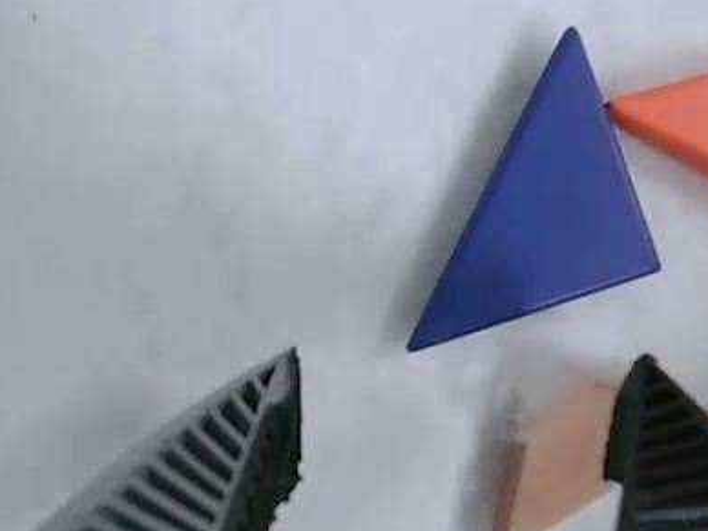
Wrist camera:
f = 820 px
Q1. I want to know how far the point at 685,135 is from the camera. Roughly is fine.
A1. 14 centimeters

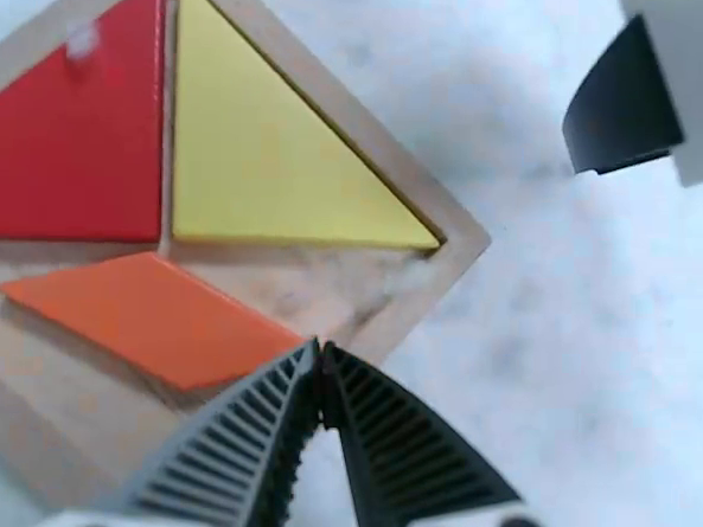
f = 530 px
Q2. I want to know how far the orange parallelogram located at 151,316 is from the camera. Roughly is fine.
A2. 13 centimeters

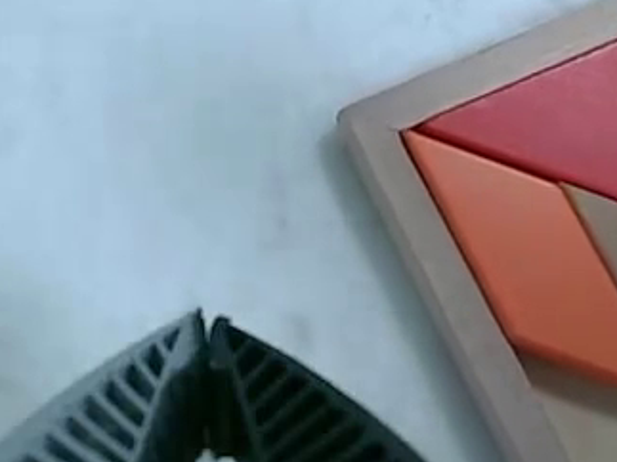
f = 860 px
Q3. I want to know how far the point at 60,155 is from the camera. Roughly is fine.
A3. 17 centimeters

